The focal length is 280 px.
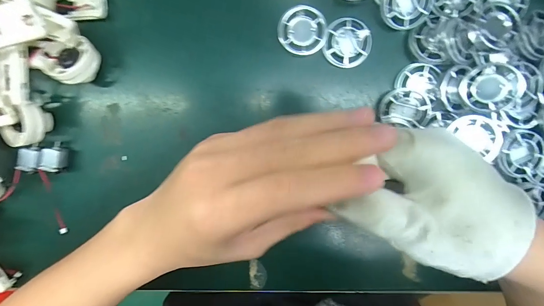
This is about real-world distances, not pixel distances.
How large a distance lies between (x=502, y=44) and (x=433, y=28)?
57mm

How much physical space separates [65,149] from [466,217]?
311 millimetres

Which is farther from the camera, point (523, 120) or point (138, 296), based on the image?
point (138, 296)

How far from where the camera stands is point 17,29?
0.191 m

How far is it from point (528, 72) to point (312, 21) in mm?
181

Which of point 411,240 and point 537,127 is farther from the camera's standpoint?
point 537,127

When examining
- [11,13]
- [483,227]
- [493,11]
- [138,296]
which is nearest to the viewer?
[483,227]

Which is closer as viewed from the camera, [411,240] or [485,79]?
[411,240]

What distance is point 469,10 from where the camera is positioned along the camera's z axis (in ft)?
0.765

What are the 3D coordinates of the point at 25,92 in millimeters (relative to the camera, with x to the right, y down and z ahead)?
(-199, -49, 229)

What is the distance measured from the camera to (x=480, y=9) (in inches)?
9.08

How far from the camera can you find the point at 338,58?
0.240m

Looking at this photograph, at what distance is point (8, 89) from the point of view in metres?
0.224

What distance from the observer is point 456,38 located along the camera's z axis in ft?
0.740

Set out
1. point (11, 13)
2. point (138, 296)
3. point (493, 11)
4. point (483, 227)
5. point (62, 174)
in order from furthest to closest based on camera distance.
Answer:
point (138, 296) > point (62, 174) > point (493, 11) > point (11, 13) > point (483, 227)

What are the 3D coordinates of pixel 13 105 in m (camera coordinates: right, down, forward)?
(-0.204, -0.037, 0.224)

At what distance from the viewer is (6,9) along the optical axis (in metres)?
0.186

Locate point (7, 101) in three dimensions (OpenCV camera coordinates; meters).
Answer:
(-0.207, -0.040, 0.221)

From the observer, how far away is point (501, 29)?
0.745 feet

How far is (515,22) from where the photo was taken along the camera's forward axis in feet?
0.732

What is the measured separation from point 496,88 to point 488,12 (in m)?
0.061

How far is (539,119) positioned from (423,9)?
0.450 feet

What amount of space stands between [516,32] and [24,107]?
39.9 centimetres
